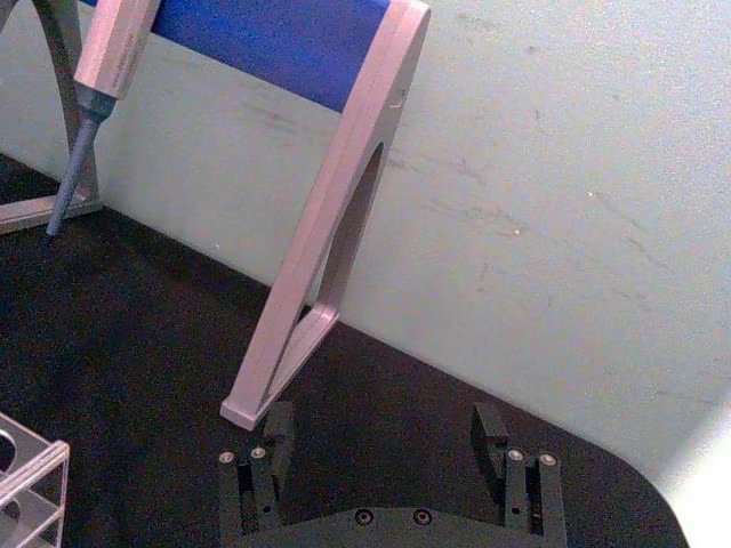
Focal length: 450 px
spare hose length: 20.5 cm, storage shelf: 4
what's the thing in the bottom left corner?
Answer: it's part of a pale rack with round holes in it.
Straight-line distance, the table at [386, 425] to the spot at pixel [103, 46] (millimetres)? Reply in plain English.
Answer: The Euclidean distance from the table at [386, 425] to the spot at pixel [103, 46] measures 311 millimeters.
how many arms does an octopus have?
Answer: eight
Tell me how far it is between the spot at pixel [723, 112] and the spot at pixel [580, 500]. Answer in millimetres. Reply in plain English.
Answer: The real-world distance between the spot at pixel [723, 112] and the spot at pixel [580, 500] is approximately 306 millimeters.
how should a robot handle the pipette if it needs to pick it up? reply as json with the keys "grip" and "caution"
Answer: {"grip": "hold it gently by the thick handle, not the thin lower end", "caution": "lift it clear of the stand slowly and don't knock the tip"}
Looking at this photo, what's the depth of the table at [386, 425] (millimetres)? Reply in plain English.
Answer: Along the camera's viewing axis, the table at [386, 425] is 344 millimeters out.
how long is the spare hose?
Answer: 20.5 cm
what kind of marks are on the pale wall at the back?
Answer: faint scuffs and scratches
